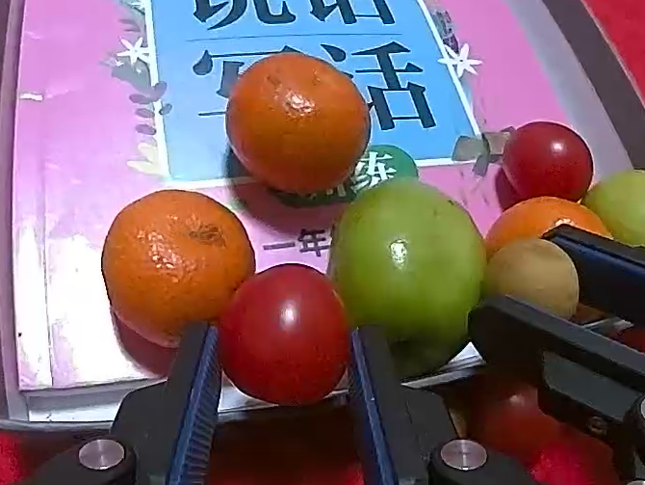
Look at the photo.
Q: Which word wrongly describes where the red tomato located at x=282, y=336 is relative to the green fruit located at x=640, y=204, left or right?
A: Right.
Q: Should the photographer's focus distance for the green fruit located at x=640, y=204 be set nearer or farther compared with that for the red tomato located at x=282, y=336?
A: Farther.
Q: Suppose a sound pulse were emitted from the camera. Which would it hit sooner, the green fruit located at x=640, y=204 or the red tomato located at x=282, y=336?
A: The red tomato.
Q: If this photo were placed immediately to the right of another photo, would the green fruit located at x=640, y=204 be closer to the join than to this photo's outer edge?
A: No.
